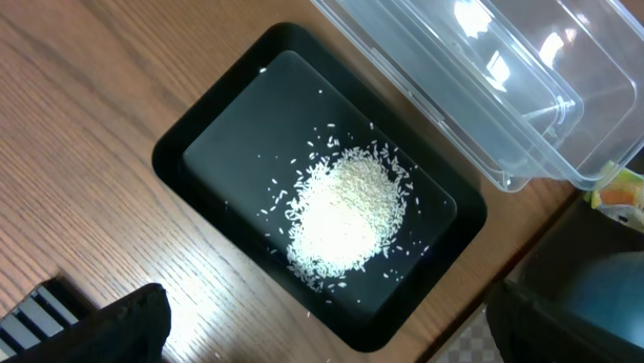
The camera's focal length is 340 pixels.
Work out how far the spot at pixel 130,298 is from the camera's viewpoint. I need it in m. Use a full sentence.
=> The spot at pixel 130,298 appears at a camera distance of 0.082 m.
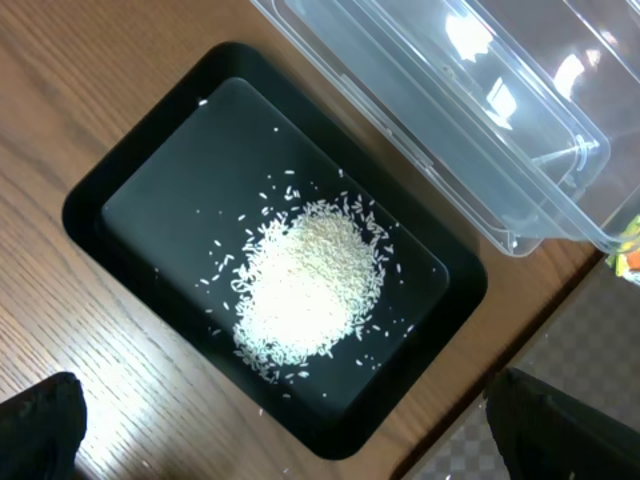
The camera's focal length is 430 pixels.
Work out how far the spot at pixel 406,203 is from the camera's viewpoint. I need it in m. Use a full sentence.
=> The spot at pixel 406,203 appears at a camera distance of 0.366 m.
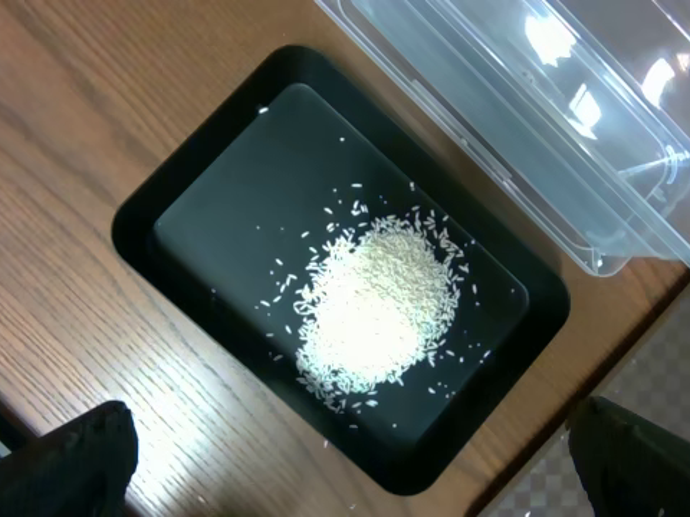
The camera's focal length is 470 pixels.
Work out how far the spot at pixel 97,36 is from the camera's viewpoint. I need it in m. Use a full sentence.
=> The spot at pixel 97,36 appears at a camera distance of 0.341 m.
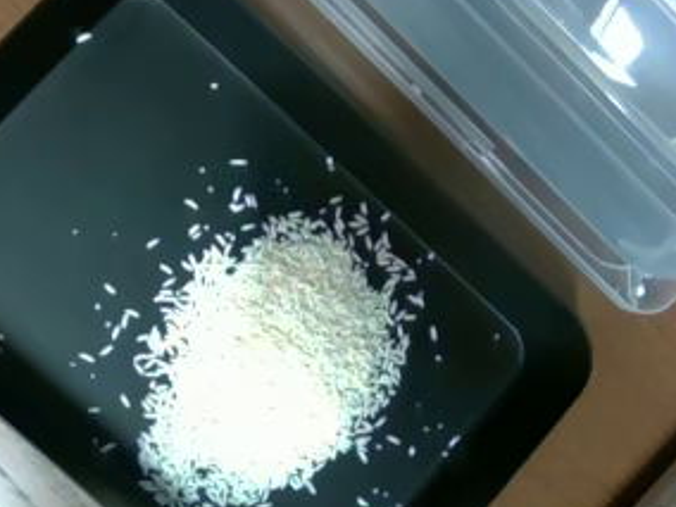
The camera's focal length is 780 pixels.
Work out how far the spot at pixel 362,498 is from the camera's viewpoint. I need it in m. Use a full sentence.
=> The spot at pixel 362,498 appears at a camera distance of 0.350 m.
